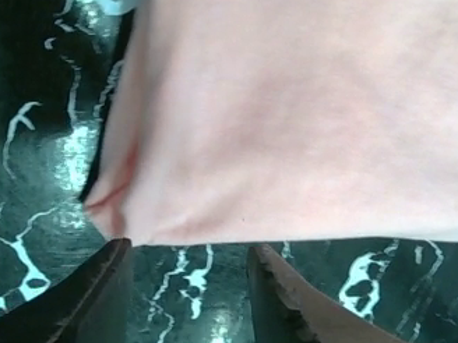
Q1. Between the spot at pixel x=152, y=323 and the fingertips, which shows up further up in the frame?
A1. the fingertips

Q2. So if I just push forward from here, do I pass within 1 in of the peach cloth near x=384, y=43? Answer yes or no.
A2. no

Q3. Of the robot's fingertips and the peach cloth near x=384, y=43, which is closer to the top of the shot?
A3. the peach cloth near x=384, y=43

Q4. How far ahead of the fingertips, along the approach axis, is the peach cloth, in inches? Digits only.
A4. 3.0

